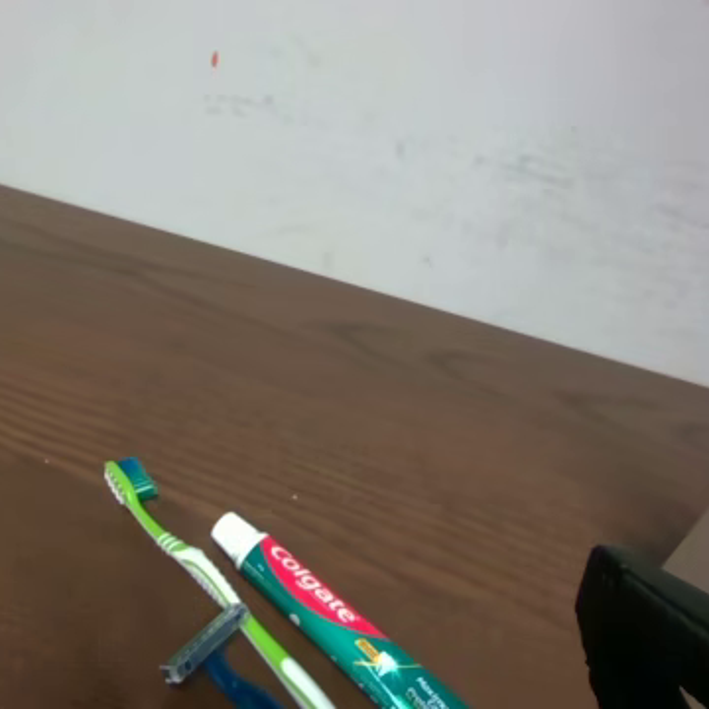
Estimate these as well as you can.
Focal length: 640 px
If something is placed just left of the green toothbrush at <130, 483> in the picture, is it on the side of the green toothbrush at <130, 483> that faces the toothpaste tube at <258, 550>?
No
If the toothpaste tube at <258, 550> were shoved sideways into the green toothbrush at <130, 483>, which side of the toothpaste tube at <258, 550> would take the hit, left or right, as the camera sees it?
Left
